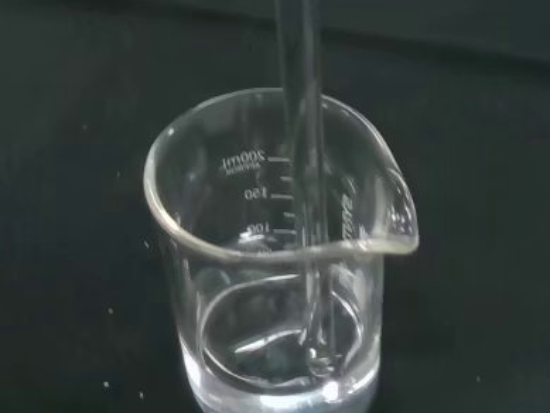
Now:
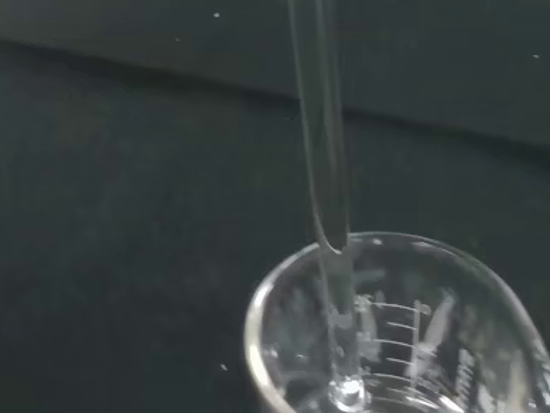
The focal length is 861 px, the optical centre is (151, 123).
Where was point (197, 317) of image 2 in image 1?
[122, 204]
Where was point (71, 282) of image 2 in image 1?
[6, 179]
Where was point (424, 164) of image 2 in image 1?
[337, 66]
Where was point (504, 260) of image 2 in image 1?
[403, 145]
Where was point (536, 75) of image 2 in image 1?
out of view
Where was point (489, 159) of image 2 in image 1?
[397, 59]
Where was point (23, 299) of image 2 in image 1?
out of view
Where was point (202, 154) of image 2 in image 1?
[133, 65]
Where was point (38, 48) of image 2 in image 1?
out of view
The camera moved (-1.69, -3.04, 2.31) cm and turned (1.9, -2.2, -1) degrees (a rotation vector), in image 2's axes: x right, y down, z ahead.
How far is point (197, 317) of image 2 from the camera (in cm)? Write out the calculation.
Match in image 1: (122, 204)
Lens distortion: small
Corrected for the turn = (122, 204) rotated by (-1.9, 2.2, 1) degrees = (153, 233)
Disparity in y = 233 − 317 = -84 px
Pixels from centre = 233 − 123 = 110 px
Depth = (focal length × move down − pixels from centre × move ahead) / disparity = (861 × (-3.04) − 110 × 2.31) / (-84) = (-2617.44 − 254.1) / (-84) = -2871.54 / (-84) = 34.2 cm
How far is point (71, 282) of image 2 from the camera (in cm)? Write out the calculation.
Match in image 1: (6, 179)
Lens distortion: small
Corrected for the turn = (6, 179) rotated by (-1.9, 2.2, 1) degrees = (38, 205)
Disparity in y = 205 − 282 = -77 px
Pixels from centre = 205 − 123 = 82 px
Depth = (focal length × move down − pixels from centre × move ahead) / disparity = (861 × (-3.04) − 82 × 2.31) / (-77) = (-2617.44 − 189.42) / (-77) = -2806.86 / (-77) = 36.5 cm
